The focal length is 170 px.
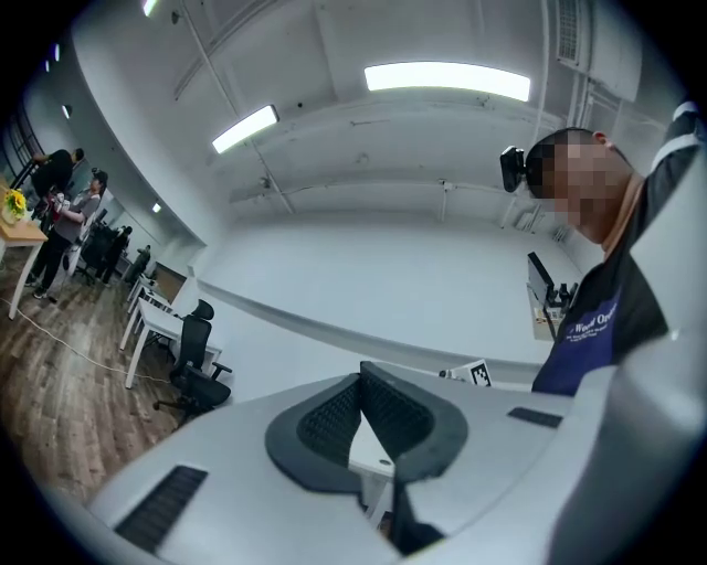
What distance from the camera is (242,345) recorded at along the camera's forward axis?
5.279ft

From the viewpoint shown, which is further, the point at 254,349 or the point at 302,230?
the point at 302,230

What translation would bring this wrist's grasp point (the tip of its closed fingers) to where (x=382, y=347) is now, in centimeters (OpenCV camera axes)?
(21.8, 50.4, 124.3)

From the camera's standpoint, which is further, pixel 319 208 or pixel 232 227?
pixel 232 227

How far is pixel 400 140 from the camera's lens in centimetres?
144.0

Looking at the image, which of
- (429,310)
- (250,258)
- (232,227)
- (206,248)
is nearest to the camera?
(429,310)

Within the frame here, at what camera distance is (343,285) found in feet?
5.133

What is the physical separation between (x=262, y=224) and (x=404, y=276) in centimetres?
250.2

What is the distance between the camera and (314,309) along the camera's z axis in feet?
4.868

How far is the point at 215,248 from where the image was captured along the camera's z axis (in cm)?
258.3

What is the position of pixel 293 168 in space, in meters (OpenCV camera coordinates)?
(-0.904, -1.637, 2.040)

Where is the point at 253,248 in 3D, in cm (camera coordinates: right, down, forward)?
(-153.0, -49.3, 223.3)

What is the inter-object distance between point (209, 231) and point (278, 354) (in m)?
2.696

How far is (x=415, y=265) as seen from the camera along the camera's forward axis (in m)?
1.520

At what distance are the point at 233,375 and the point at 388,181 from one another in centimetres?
279.2

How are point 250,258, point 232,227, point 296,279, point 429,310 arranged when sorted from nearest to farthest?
point 429,310 → point 296,279 → point 250,258 → point 232,227

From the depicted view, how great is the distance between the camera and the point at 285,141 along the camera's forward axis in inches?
67.19

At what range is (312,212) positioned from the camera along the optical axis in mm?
2379

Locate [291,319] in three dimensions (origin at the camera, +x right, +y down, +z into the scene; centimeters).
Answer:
(-68.7, 39.9, 166.9)

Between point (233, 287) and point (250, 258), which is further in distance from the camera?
point (250, 258)

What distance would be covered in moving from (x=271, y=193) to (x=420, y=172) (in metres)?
2.107

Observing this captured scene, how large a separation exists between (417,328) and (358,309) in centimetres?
50.0

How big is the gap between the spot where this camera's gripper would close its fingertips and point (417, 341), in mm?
1209

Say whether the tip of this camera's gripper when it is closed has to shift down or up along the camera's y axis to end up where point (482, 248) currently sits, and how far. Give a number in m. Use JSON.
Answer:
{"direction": "up", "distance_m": 0.393}

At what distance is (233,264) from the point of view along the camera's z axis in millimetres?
2164

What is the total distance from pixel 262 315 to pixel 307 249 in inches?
37.04

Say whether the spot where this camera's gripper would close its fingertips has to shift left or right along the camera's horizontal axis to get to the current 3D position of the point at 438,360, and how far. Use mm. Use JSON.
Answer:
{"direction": "right", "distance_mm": 653}
